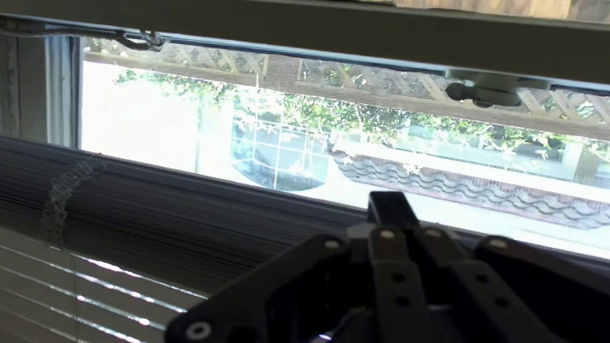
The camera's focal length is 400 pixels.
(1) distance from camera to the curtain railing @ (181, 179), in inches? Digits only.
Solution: 11.3
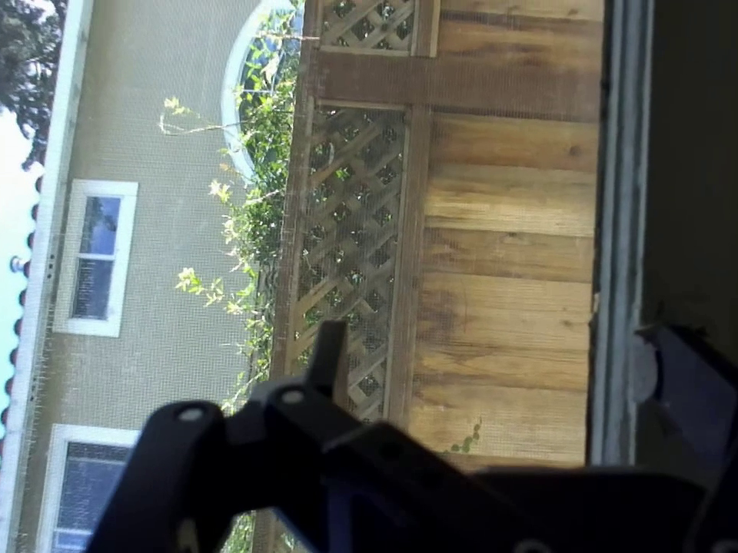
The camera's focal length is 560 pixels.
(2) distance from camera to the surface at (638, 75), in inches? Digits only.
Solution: 7.0
